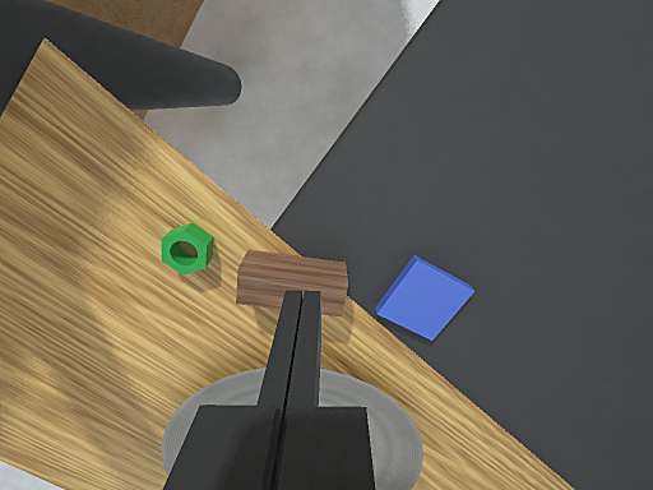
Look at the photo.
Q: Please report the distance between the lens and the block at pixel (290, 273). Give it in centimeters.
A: 23.4 cm
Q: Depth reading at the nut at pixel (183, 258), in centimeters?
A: 25.3 cm
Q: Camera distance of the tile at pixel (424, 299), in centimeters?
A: 27.0 cm
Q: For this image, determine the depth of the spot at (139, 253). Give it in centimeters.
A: 26.0 cm
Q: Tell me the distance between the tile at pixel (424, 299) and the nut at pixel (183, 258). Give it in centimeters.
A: 19.3 cm
